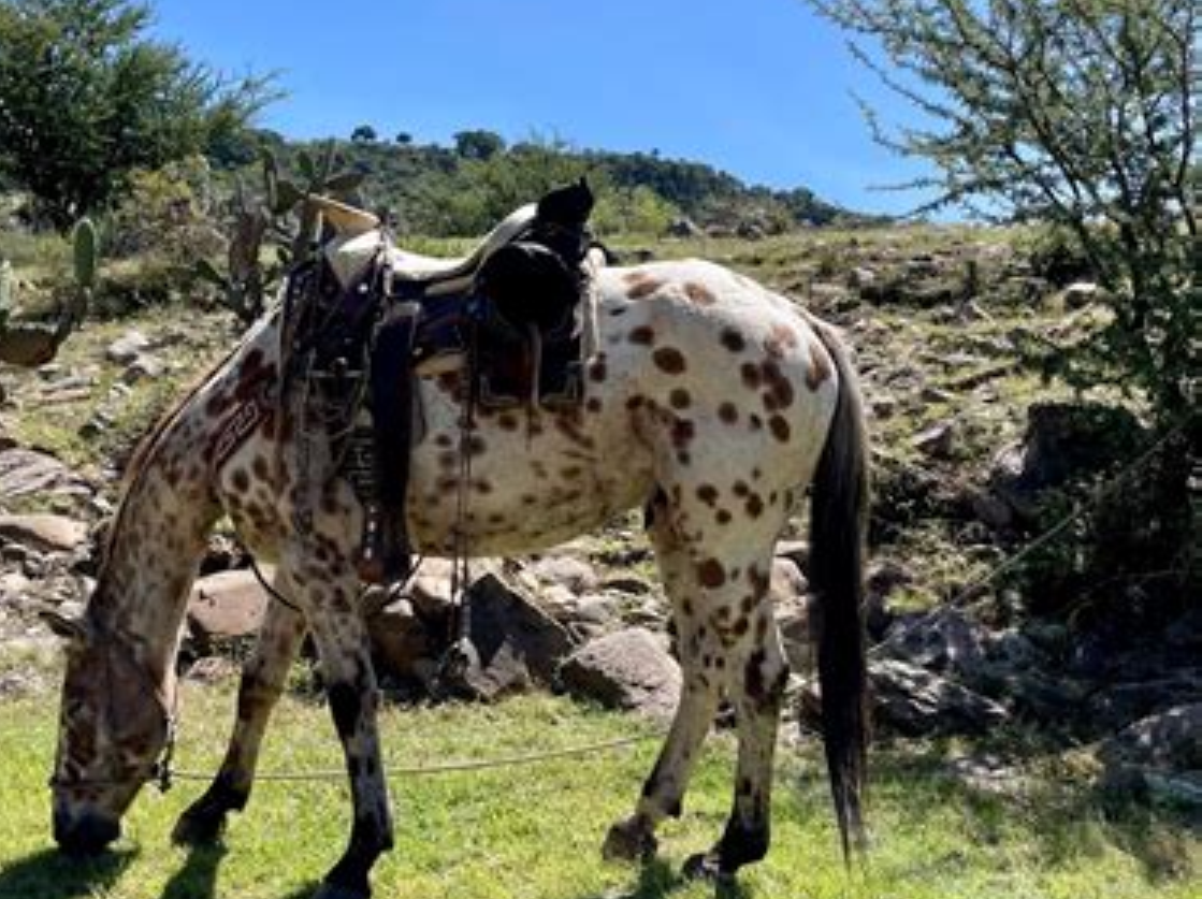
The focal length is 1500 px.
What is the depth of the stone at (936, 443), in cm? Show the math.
Edges: (912, 441), (955, 440)
Real size ≈ 28.9 cm
Size in the image = √((955 - 912)² + (441 - 440)²) = 43 px
Distance from the camera = focal length × real size / size in the image = 1500 × 28.9 / 43 = 1008.1 cm
